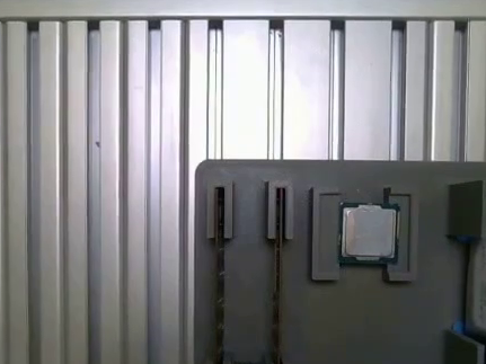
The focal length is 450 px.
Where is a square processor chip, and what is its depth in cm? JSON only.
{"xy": [369, 225], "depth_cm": 26.8}
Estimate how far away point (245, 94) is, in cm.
28.5
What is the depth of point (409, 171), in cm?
27.8
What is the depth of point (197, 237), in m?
0.283
